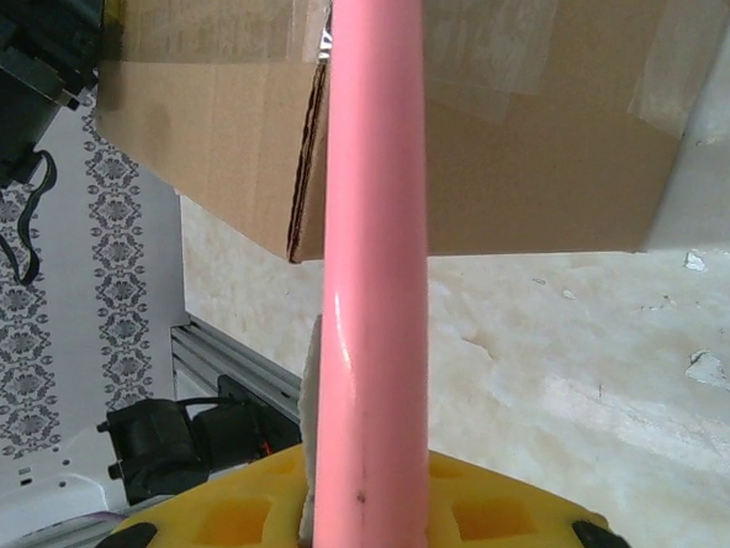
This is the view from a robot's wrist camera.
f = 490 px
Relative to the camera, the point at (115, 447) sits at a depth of 41.8 cm.
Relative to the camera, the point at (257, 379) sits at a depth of 55.0 cm.
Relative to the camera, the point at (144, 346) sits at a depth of 75.1 cm.
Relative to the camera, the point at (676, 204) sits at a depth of 19.6 cm.
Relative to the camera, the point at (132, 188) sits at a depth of 71.5 cm.
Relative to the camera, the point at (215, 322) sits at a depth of 61.3 cm.
